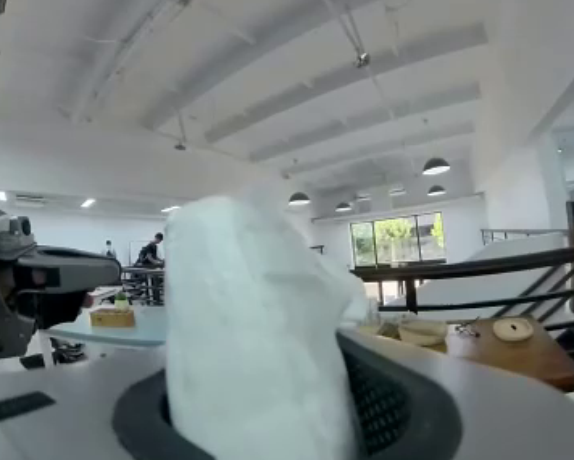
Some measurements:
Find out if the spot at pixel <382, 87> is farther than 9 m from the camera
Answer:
No
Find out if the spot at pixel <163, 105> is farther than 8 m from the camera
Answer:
No
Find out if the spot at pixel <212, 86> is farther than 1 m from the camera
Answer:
Yes
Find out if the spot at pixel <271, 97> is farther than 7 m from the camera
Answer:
No
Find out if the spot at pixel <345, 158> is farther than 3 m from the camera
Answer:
Yes
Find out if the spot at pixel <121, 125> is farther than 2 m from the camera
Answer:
Yes
